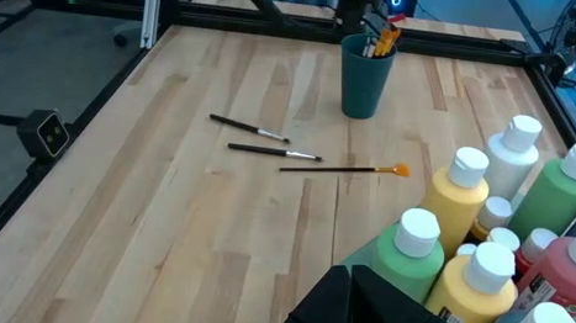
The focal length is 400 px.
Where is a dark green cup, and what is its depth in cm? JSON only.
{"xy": [364, 72], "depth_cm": 56.2}
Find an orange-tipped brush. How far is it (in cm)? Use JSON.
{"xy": [400, 169], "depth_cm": 55.8}
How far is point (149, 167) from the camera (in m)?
0.516
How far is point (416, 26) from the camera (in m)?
0.871
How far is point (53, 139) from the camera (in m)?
0.496
